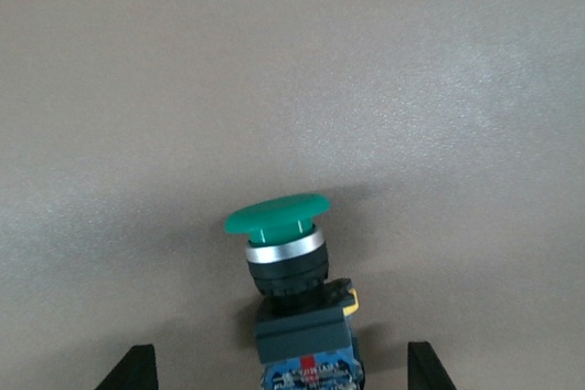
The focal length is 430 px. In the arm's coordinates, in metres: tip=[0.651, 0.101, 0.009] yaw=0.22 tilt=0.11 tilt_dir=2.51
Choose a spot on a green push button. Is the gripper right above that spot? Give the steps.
Green push button: at (285, 272)
Spot straight below the gripper: (282, 350)
Error right in the image ≈ 0.004 m
Error up in the image ≈ 0.034 m
Image right, in the arm's axes = (cos(yaw), sin(yaw)) = (cos(0.22), sin(0.22)) = (0.976, 0.218)
Image up, in the arm's axes = (-sin(yaw), cos(yaw)) = (-0.218, 0.976)
Move = error right × image right + error up × image up = 0.004 × (0.976, 0.218) + 0.034 × (-0.218, 0.976) = (-0.004, 0.034) m
Target = tip + move = (0.651, 0.101) + (-0.004, 0.034) = (0.647, 0.135) m
Length of the move = √((-0.004)² + 0.034²) = 0.034 m
Lined up (within 0.02 m)? 0.034 ≥ 0.02, so no
